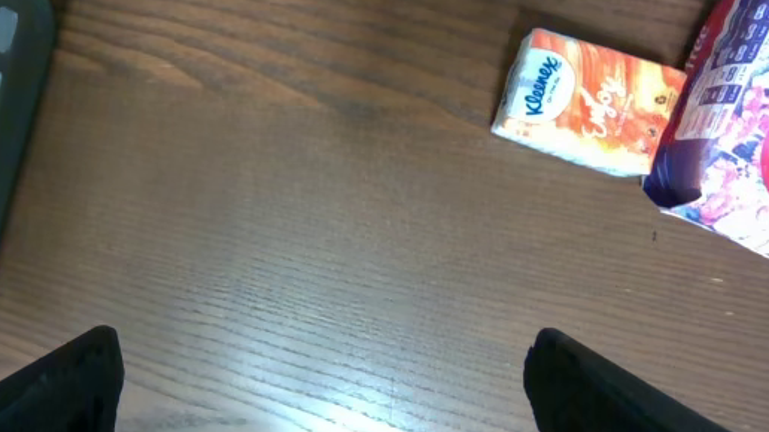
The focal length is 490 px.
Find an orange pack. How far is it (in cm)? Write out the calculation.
Position in the image: (590, 99)
Opposite edges: (509, 79), (664, 128)
Span in pixels = sqrt((664 - 509)**2 + (128 - 79)**2) = 163 px
Real span ~ 7.5 cm
Distance from the camera = focal length * real span / span in pixels = 490 * 7.5 / 163 = 22.5 cm
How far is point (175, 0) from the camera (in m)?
0.28
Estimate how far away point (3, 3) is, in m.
0.23
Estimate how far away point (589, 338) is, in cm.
25.8
